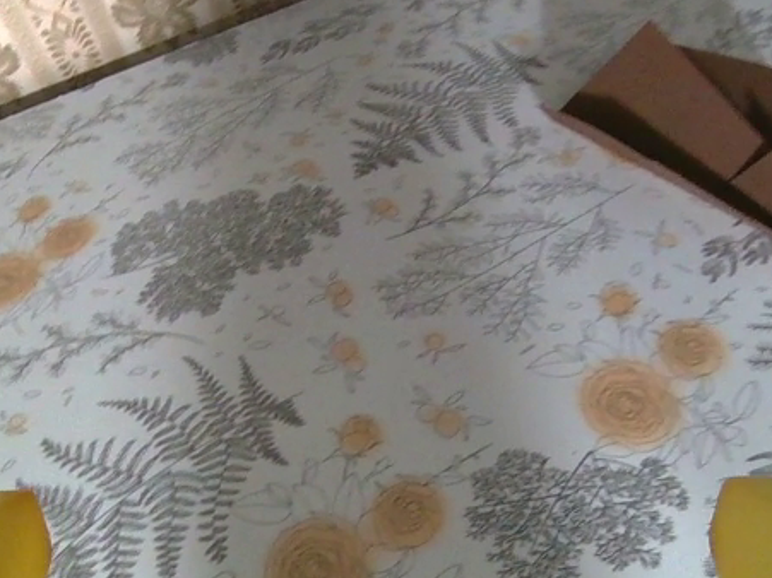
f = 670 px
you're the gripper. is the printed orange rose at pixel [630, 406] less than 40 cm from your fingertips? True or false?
True
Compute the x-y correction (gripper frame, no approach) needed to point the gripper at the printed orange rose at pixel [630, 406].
Right by 11.1 cm; down by 10.3 cm
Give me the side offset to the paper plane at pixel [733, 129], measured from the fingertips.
Right by 18.5 cm
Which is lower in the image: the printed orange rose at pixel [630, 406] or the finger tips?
The finger tips
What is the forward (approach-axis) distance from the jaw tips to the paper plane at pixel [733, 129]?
26.7 cm
